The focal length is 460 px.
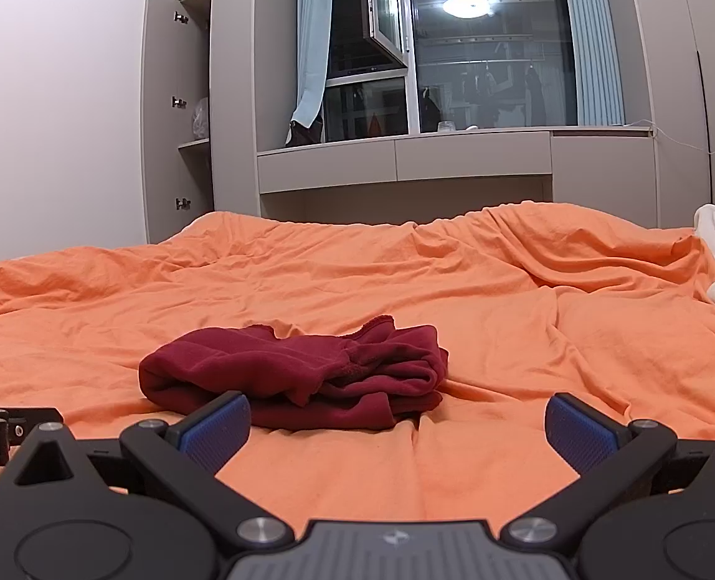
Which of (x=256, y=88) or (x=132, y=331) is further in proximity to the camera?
(x=256, y=88)

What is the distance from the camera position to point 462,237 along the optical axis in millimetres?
1078

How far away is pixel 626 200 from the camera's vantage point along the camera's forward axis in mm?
1717

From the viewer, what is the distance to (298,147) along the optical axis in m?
2.149

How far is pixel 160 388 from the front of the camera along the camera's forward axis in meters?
0.361

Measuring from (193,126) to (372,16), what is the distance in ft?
3.919

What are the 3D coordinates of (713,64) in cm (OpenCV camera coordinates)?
(157.7, -103.0, 143.3)

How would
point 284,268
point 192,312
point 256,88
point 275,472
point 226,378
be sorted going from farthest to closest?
1. point 256,88
2. point 284,268
3. point 192,312
4. point 226,378
5. point 275,472

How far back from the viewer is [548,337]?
22.38 inches

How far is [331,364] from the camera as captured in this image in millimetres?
351

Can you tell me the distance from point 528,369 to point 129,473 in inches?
18.86

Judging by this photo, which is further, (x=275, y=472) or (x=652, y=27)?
(x=652, y=27)

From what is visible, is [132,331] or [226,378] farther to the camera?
[132,331]

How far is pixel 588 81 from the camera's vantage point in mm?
2042

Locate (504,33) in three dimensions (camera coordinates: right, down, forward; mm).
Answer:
(911, -1657, 2536)

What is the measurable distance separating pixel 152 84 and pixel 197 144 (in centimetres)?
44.1

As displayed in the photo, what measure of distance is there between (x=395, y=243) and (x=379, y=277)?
0.126 metres

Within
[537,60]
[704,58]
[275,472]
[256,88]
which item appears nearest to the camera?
[275,472]

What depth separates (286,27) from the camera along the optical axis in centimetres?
238.3

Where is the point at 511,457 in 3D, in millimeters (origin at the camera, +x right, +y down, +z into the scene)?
(104, 116, 291)

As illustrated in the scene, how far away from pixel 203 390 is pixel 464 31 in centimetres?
296.4

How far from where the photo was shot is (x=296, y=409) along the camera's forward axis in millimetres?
340

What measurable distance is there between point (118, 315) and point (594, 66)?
95.27 inches
